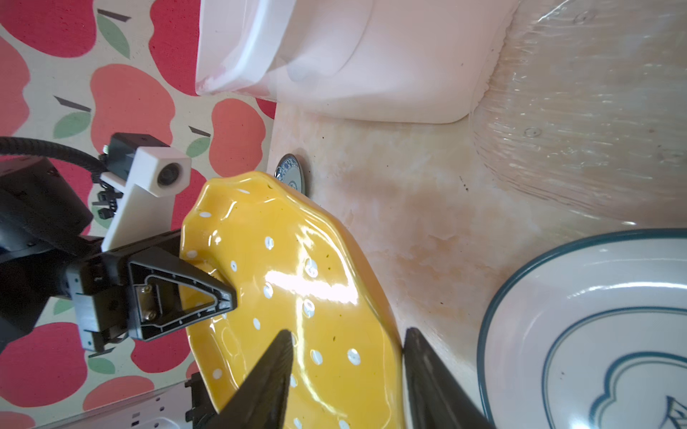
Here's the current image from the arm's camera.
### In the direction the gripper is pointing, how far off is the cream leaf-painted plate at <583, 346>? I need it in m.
0.028 m

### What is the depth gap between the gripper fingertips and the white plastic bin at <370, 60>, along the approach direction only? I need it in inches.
3.2 in

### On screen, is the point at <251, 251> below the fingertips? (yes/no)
No

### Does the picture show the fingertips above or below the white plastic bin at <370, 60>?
Below

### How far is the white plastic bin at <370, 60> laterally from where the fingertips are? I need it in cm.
Right by 1.4 cm

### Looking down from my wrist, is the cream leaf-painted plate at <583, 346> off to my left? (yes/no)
No

